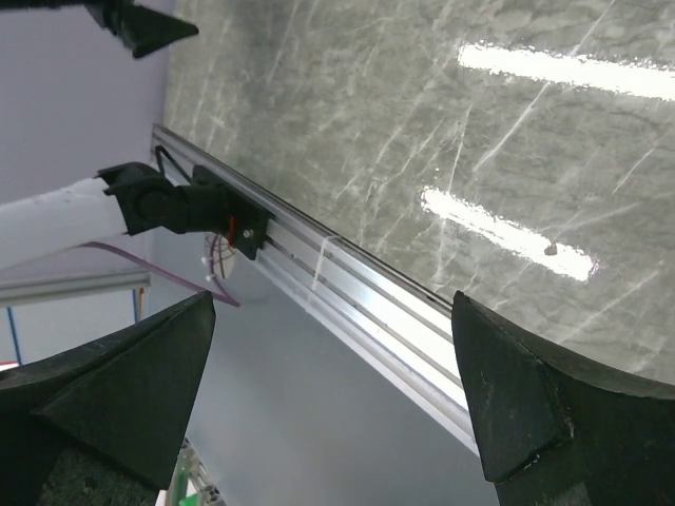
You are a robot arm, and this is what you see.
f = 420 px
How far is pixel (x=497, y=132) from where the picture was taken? Roughly 11.6 inches.
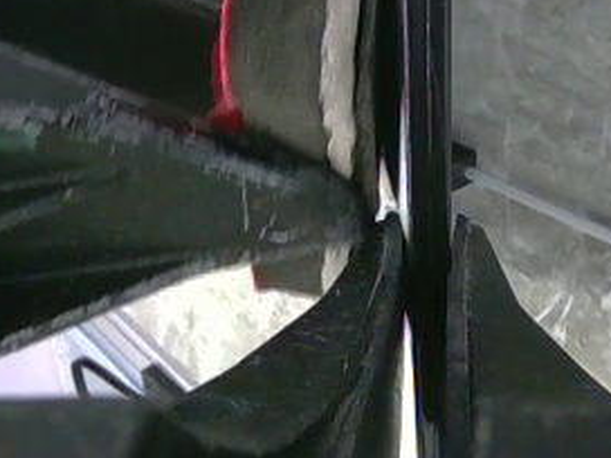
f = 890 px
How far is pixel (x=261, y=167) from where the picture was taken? Roughly 5.1 inches.
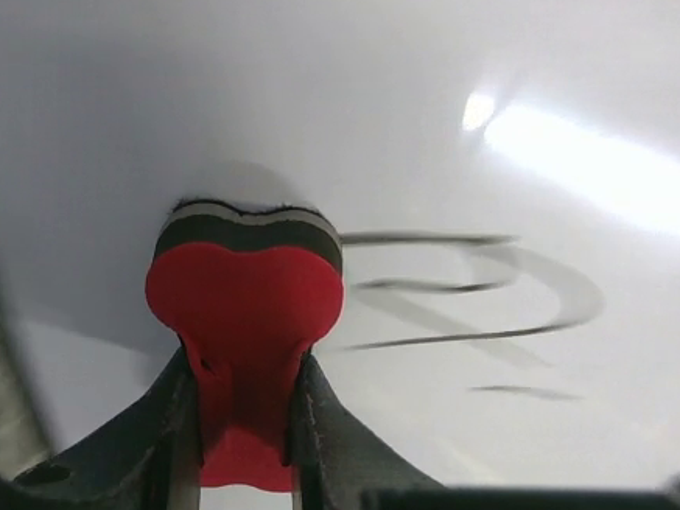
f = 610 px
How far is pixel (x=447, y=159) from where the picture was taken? Roughly 5.3 inches.
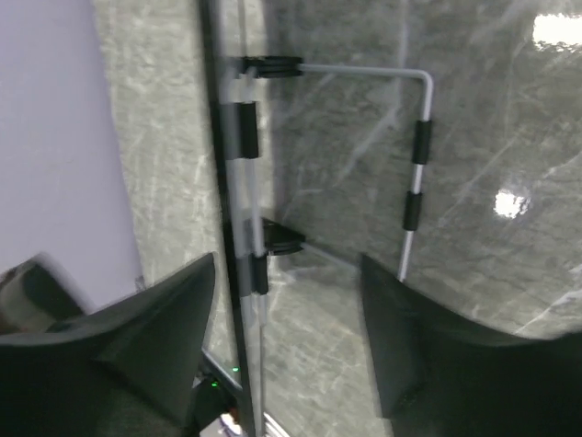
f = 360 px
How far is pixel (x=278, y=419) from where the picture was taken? Roughly 19.8 inches.
